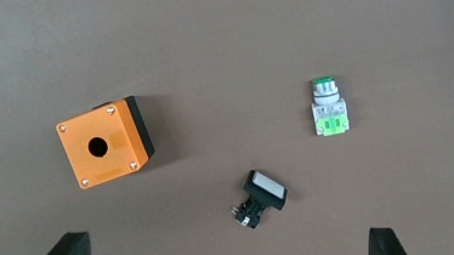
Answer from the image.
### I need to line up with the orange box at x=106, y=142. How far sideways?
That's 15.7 cm to the left.

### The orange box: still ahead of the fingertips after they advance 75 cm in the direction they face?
no

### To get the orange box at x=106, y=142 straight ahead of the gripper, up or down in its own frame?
Move the gripper down.

